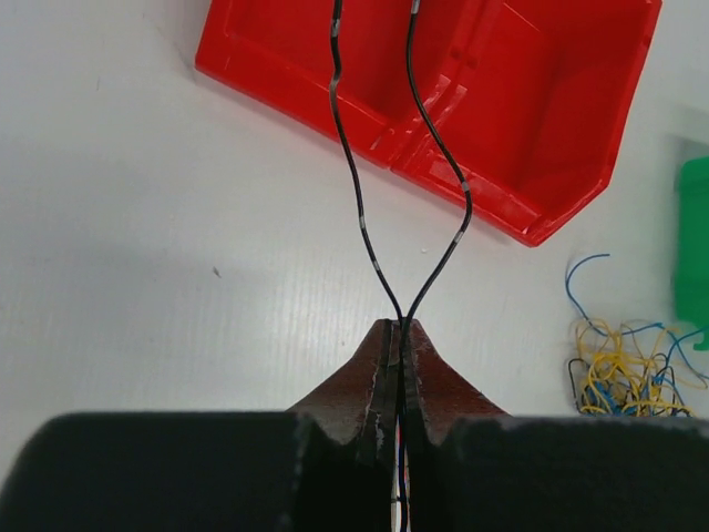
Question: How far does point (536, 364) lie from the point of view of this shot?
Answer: About 357 mm.

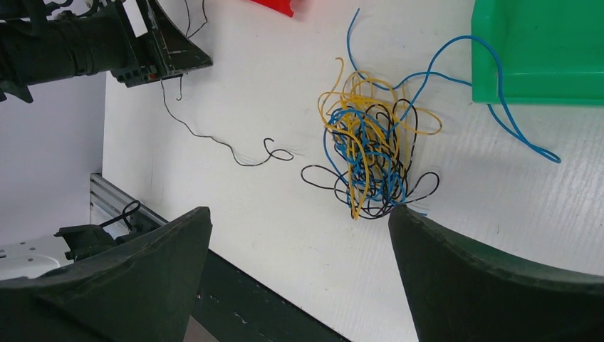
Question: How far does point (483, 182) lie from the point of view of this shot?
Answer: About 245 mm.

